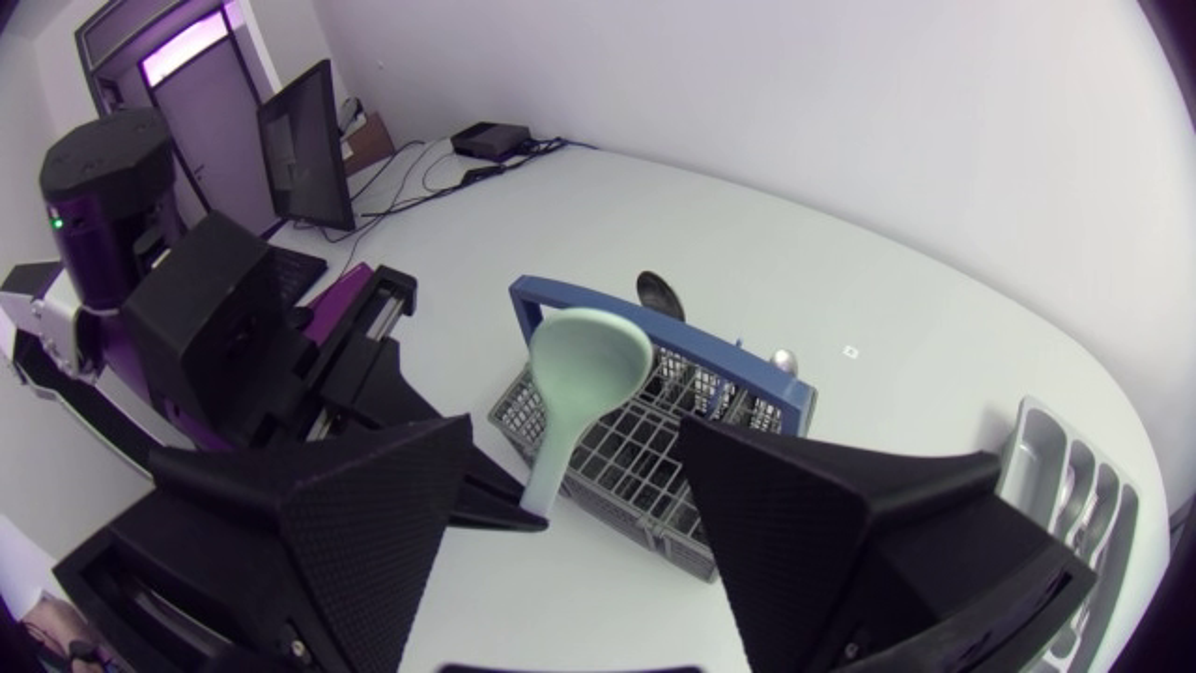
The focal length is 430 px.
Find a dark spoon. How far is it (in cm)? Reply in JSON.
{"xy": [658, 290], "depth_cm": 26.4}
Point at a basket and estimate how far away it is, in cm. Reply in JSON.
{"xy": [653, 440], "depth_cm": 28.7}
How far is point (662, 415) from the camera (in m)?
0.29
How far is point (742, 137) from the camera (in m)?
0.66
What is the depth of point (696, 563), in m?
0.28
